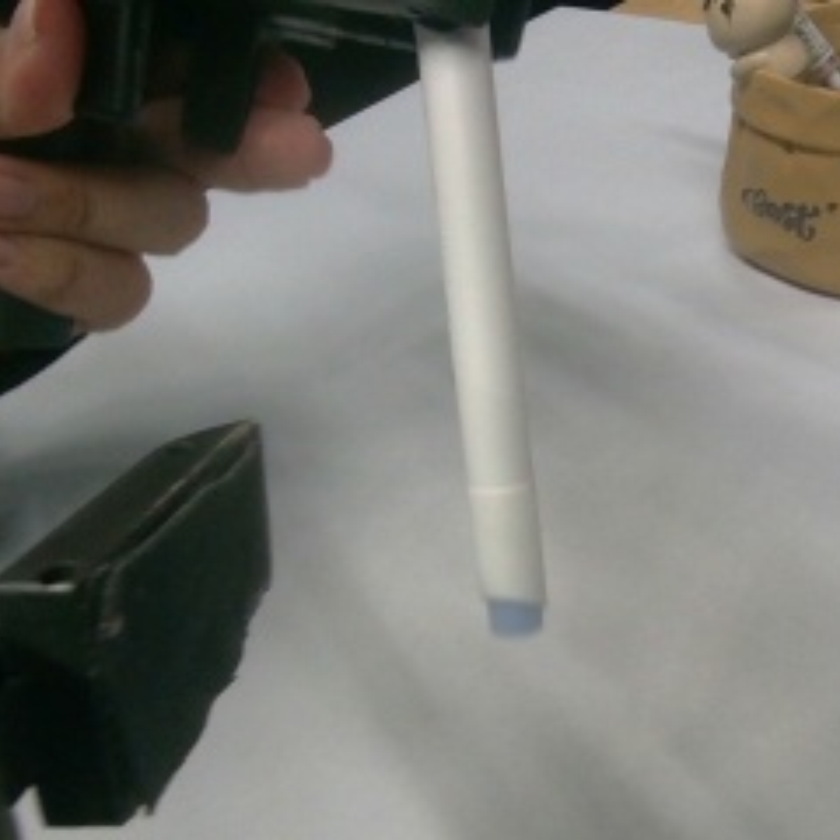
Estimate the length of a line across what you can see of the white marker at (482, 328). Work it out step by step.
Actual span ≈ 1.1 cm
Edge pixels: (452, 332), (512, 325)
Span in the image = √((512 − 452)² + (332 − 325)²) = 60 px
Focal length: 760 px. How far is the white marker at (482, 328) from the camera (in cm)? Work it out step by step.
Distance = focal length × actual span / span in the image = 760 × 1.1 / 60 = 13.9 cm
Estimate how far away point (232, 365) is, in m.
0.336
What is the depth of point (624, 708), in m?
0.185
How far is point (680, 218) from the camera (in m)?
0.333
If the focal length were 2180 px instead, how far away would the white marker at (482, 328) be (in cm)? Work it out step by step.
Distance = focal length × actual span / span in the image = 2180 × 1.1 / 60 = 40.0 cm
